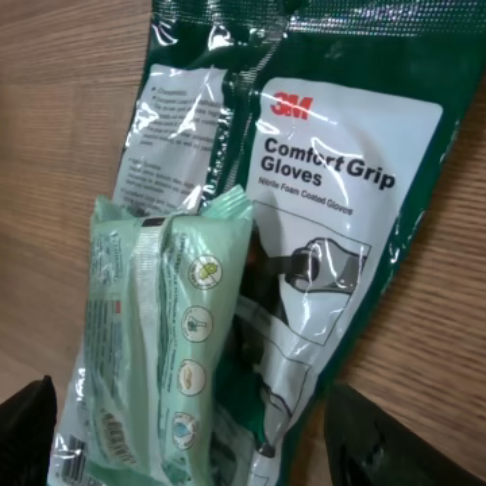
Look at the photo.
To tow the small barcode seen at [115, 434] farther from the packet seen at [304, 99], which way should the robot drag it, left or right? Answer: Left.
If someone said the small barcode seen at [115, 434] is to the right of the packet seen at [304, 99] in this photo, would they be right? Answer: No.
